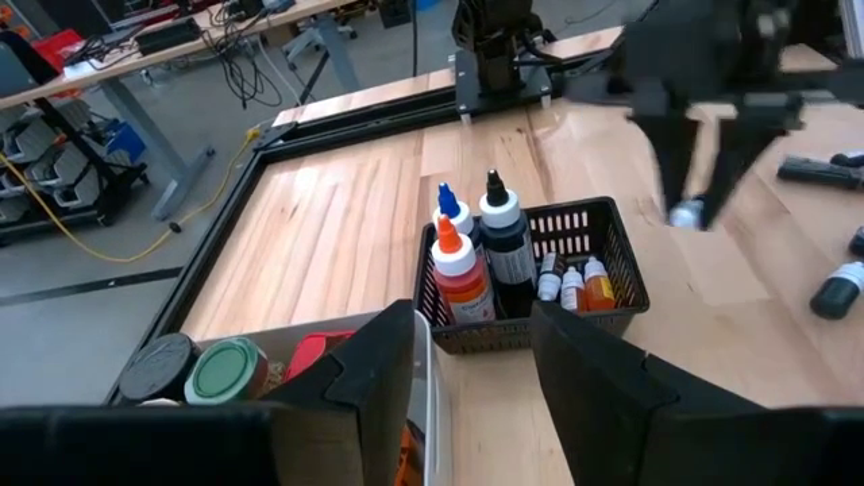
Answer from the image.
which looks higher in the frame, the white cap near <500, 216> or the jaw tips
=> In the frame, the white cap near <500, 216> appears higher than the jaw tips.
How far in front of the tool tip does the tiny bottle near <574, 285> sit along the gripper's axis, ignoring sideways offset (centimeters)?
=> Roughly 20.8 centimeters.
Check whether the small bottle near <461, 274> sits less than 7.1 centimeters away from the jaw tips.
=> No
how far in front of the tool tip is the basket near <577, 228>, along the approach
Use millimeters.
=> Close to 242 millimeters.
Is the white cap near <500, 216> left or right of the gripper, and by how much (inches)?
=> 1.3 inches to the right.
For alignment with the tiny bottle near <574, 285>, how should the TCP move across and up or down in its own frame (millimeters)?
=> Go 95 millimeters to the right and 86 millimeters down.
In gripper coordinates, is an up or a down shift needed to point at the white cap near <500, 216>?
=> For pointing at the white cap near <500, 216>, the required vertical shift in the gripper's own frame is down.
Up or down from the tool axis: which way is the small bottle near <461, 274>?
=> It's down.
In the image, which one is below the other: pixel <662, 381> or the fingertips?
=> In the image, pixel <662, 381> is below the fingertips.
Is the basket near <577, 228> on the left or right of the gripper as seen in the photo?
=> Hmm, right.
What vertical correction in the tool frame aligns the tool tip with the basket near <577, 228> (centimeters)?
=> In the end effector's frame, the vertical correction needed to align with the basket near <577, 228> is 5.2 centimeters down.
